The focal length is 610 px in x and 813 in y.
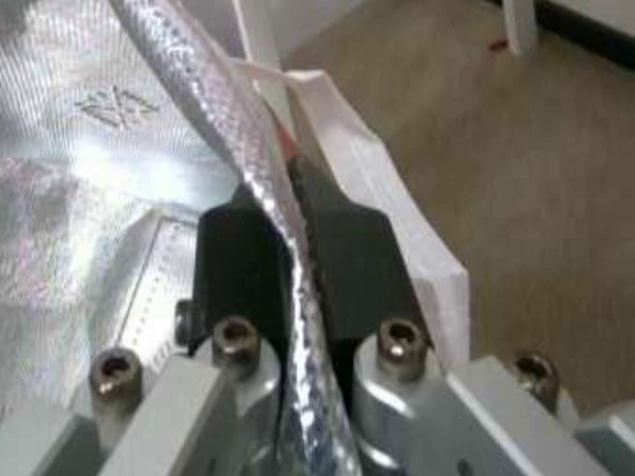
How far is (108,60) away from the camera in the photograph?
0.150m

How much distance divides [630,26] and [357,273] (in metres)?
1.150

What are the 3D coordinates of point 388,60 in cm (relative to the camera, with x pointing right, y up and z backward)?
(15.5, 29.8, -137.2)

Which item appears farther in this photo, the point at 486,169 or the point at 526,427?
the point at 486,169

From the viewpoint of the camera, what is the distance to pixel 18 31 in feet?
0.481

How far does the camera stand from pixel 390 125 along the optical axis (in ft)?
4.071

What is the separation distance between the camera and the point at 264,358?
0.102 m

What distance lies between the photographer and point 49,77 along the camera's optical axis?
6.07 inches

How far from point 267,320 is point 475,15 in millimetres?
1363

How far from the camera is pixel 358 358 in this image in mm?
100

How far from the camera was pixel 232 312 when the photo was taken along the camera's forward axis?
0.347ft

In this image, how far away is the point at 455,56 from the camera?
4.301ft

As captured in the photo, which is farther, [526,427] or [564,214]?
[564,214]

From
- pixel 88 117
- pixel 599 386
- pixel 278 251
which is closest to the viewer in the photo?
pixel 278 251

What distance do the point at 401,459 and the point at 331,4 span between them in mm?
1509

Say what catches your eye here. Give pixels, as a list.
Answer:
- white handle [378,168]

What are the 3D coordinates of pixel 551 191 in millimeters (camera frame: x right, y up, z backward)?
(369, 59, -1028)

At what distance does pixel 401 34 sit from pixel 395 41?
0.023 meters
